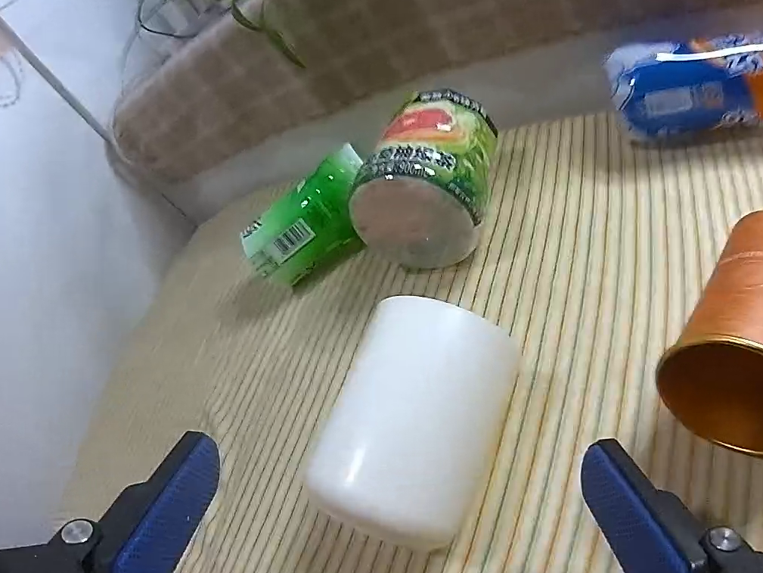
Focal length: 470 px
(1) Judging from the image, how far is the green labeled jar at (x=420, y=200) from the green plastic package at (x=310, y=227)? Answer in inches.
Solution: 4.4
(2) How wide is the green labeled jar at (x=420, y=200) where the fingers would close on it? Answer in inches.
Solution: 2.9
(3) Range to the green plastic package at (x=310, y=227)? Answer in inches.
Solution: 13.2
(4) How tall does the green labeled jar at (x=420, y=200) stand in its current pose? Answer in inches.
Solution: 3.2
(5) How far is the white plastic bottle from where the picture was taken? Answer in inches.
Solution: 6.7
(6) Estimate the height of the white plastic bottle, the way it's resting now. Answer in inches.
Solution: 2.8
